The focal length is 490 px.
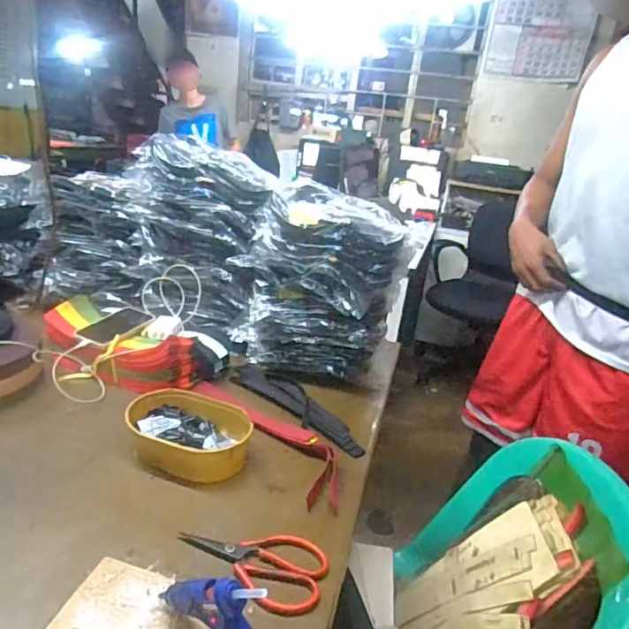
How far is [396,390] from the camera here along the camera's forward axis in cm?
243.1

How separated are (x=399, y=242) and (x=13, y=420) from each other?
689 mm

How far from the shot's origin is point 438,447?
2.26 meters

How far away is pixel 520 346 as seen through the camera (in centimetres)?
100.6

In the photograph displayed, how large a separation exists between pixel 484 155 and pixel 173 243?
217.9 centimetres

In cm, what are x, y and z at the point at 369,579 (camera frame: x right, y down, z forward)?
(10.2, 48.7, 90.5)

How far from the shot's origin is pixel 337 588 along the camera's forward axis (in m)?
0.56

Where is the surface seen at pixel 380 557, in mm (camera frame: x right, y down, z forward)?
(127, 469, 948)

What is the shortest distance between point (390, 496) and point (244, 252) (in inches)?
42.99

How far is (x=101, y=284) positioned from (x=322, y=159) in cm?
150.8

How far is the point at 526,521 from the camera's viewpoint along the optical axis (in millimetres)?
761

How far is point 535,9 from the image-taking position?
7.544 ft

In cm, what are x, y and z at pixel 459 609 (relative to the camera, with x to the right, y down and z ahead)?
(21.8, 44.3, 73.9)

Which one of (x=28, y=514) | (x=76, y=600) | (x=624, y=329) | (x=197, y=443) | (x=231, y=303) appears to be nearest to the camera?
(x=76, y=600)

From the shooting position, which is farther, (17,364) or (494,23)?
(494,23)

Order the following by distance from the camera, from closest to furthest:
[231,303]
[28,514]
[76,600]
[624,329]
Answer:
[76,600], [28,514], [624,329], [231,303]

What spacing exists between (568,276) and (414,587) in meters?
0.61

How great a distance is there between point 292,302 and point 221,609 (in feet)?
1.80

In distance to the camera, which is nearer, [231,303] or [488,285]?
[231,303]

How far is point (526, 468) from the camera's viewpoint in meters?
0.84

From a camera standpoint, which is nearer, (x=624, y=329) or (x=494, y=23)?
(x=624, y=329)

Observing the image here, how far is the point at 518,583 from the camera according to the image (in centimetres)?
69.2

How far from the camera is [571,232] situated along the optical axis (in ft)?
2.84
